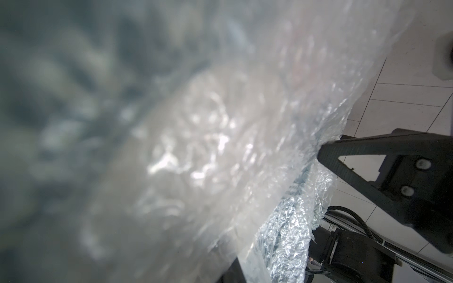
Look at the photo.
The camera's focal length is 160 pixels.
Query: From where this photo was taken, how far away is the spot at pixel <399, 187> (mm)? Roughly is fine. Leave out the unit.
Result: 131
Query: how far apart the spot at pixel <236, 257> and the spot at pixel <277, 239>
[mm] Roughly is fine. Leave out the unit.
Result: 103
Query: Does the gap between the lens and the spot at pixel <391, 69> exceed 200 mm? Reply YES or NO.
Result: YES
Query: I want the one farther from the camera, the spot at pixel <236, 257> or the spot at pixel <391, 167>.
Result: spot at pixel <391, 167>
